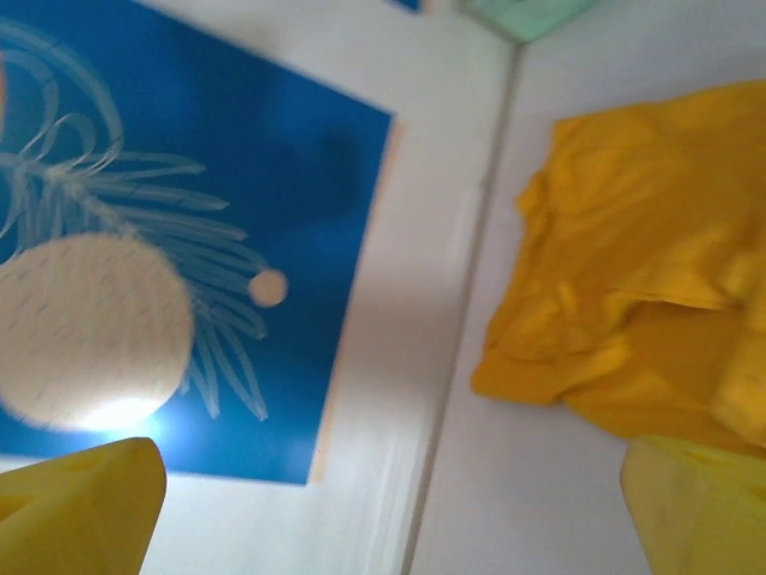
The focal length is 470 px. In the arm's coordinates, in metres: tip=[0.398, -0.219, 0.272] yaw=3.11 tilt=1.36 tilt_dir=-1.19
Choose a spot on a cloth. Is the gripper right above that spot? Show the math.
Cloth: at (628, 320)
Spot straight below the gripper: right of the image
Error right in the image: about -0.082 m
Error up in the image: about 0.154 m
Image right, in the arm's axes = (cos(yaw), sin(yaw)) = (cos(3.11), sin(3.11)) = (-1.000, 0.032)
Image up, in the arm's axes = (-sin(yaw), cos(yaw)) = (-0.032, -1.000)
Move = error right * image right + error up * image up = -0.082 * (-1.000, 0.032) + 0.154 * (-0.032, -1.000) = (0.077, -0.157) m
New position = tip + move = (0.398, -0.219) + (0.077, -0.157) = (0.475, -0.376) m
Distance to move = sqrt(0.077^2 + (-0.157)^2) = 0.175 m
Lined up (within 0.02 m)? 0.175 >= 0.02, so no
